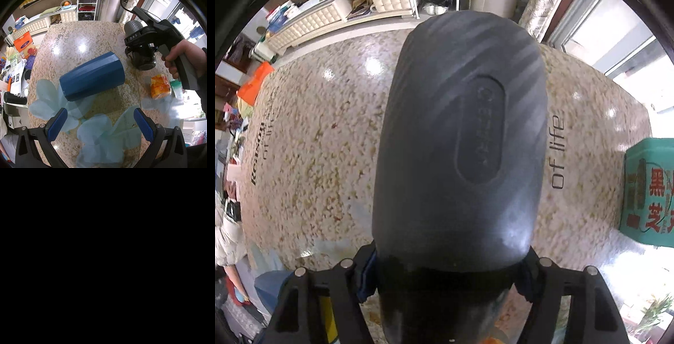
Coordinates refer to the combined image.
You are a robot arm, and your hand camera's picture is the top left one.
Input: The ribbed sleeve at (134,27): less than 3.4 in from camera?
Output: no
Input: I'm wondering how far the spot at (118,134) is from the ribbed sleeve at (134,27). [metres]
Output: 0.318 m
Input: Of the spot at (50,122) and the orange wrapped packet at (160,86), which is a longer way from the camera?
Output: the orange wrapped packet at (160,86)
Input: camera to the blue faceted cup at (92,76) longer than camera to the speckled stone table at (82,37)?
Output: no
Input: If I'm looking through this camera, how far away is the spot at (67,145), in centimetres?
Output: 14.5 cm
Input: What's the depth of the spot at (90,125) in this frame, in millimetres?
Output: 169 mm
